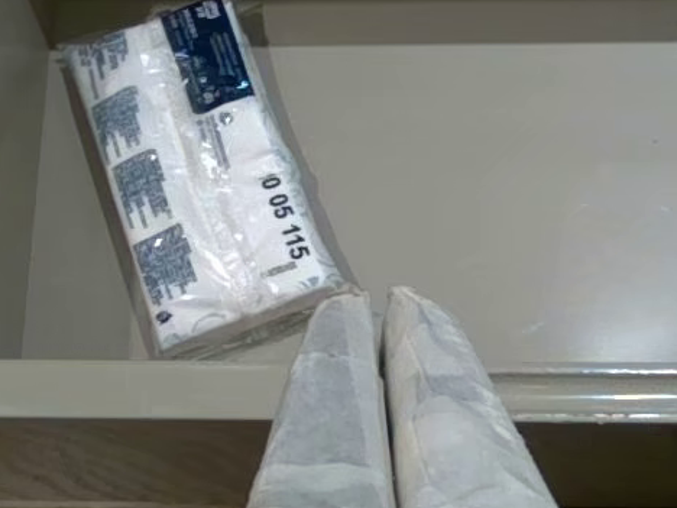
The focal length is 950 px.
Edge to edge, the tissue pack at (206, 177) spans 105 millimetres.
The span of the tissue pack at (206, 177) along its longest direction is 195 millimetres.
